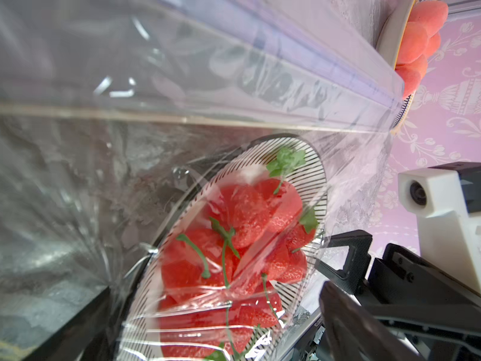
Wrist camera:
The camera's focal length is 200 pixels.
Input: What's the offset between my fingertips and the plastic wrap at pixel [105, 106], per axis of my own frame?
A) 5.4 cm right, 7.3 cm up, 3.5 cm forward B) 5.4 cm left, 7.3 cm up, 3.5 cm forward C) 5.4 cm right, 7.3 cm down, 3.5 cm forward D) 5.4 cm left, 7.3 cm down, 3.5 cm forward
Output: B)
